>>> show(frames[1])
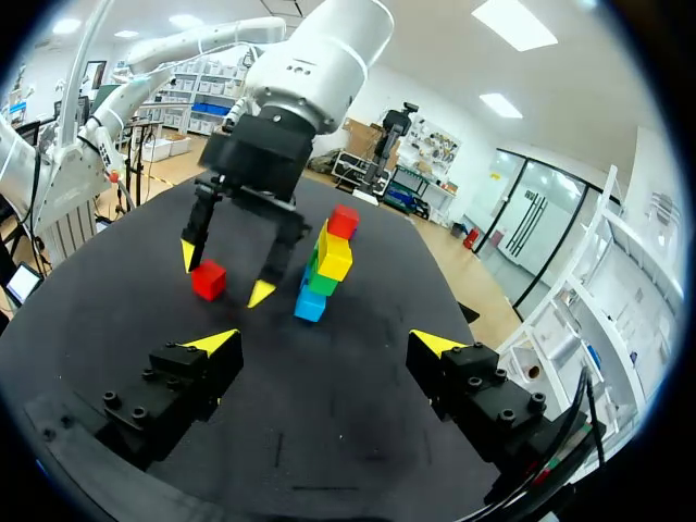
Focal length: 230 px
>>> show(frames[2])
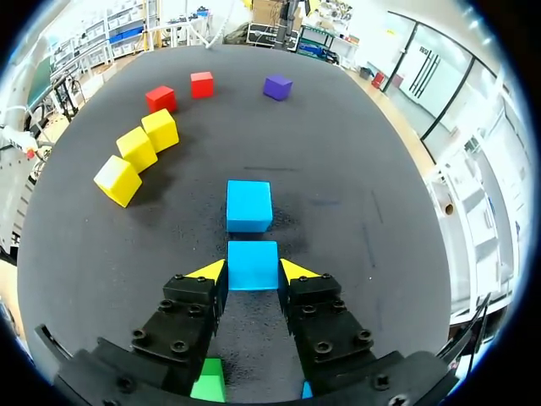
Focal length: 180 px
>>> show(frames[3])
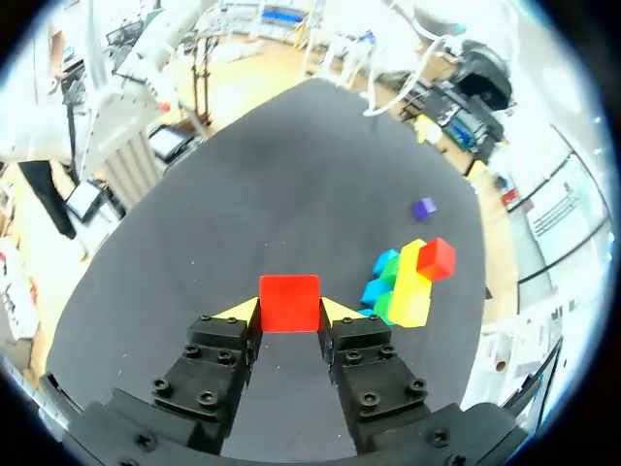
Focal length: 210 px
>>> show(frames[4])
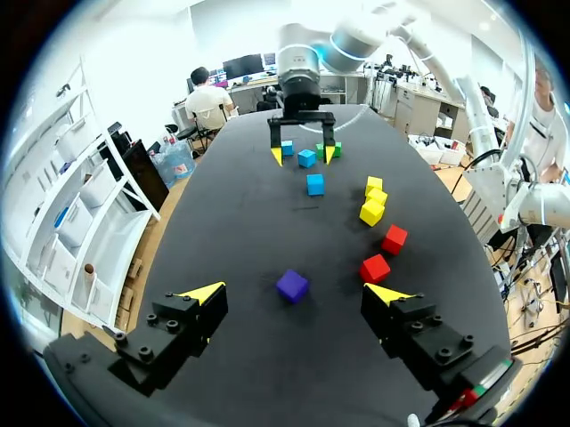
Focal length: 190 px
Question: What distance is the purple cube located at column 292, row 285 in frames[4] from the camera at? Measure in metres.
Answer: 0.23 m.

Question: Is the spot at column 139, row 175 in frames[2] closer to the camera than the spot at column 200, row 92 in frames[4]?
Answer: Yes.

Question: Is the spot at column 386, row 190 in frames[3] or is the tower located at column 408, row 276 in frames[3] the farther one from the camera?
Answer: The spot at column 386, row 190 in frames[3].

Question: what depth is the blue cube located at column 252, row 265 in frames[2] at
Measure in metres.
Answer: 0.10 m.

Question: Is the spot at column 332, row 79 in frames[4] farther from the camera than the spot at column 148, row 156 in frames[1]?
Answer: Yes.

